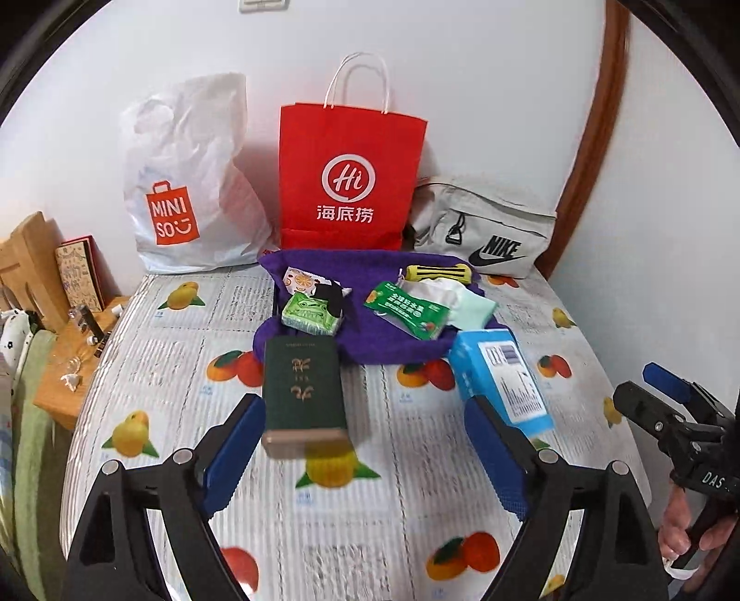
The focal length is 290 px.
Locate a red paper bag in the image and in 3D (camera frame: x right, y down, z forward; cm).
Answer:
[349,180], at (-2.5, -22.6, 41.8)

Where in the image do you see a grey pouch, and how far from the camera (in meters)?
(486, 227), 0.491 meters

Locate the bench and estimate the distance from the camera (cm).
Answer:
[463, 509], 24.6 cm

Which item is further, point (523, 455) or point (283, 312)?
point (283, 312)

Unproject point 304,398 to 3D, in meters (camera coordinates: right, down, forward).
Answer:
(-0.056, 0.071, 0.253)

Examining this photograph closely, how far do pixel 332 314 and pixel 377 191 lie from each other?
22.2cm

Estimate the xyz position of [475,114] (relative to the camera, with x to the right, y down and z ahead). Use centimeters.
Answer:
(23.2, -43.5, 44.7)

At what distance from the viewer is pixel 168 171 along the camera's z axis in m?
0.28

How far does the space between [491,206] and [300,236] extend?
1.210 ft

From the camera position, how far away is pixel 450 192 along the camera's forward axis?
469mm

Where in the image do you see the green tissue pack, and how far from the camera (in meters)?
[312,317], 0.365 meters

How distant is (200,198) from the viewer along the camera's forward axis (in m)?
0.32

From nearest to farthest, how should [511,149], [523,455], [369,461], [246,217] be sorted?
[523,455] < [369,461] < [246,217] < [511,149]

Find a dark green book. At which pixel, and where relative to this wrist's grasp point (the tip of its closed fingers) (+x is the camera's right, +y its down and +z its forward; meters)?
(303, 384), offset (-0.059, 0.026, 0.133)

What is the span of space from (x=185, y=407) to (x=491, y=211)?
0.59 m

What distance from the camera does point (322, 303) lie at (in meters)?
0.38

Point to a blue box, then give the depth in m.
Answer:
(504, 375), 0.311 m

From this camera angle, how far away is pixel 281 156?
0.38m

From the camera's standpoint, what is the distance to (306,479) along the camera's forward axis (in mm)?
253

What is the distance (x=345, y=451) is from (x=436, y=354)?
7.17 inches

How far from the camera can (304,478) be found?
25.4 centimetres

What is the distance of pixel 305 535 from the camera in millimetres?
211

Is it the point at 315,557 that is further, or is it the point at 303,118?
the point at 303,118
